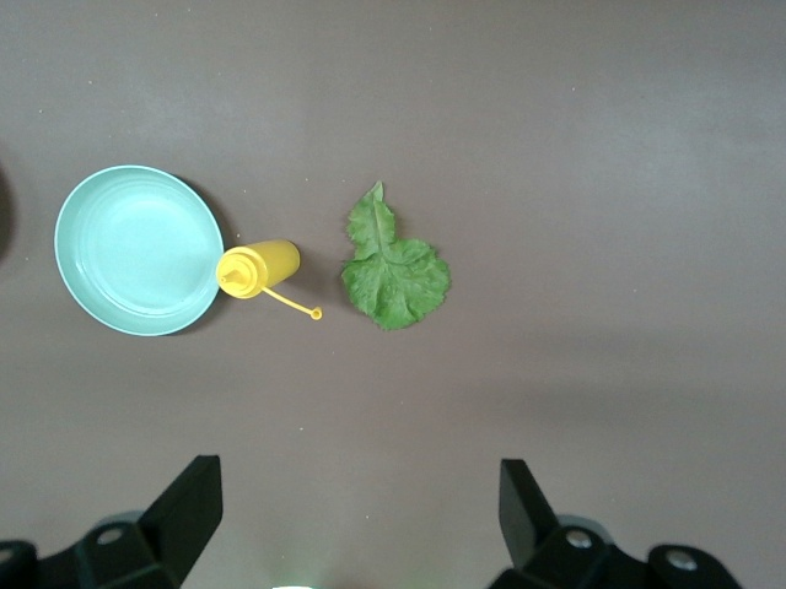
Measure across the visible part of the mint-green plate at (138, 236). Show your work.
Real span ≈ 19.8 cm
Edge pixels: (126, 333), (148, 168)
Span in pixels = √((148 − 126)² + (333 − 168)²) = 166 px
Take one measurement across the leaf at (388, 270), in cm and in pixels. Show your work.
Real span ≈ 14.3 cm
Edge pixels: (349, 221), (424, 314)
Span in pixels = √((424 − 349)² + (314 − 221)²) = 119 px
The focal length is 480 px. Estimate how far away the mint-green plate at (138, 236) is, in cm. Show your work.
Depth = focal length × real span ÷ span in pixels = 480 × 19.8 ÷ 166 = 57.3 cm
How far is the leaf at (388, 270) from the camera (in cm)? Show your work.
Depth = focal length × real span ÷ span in pixels = 480 × 14.3 ÷ 119 = 57.7 cm
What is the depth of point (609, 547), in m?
0.10
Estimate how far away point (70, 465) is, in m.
0.63
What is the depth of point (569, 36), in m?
0.52
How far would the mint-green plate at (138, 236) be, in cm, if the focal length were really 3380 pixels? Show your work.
Depth = focal length × real span ÷ span in pixels = 3380 × 19.8 ÷ 166 = 403.2 cm
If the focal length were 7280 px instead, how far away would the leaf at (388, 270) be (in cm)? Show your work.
Depth = focal length × real span ÷ span in pixels = 7280 × 14.3 ÷ 119 = 874.8 cm
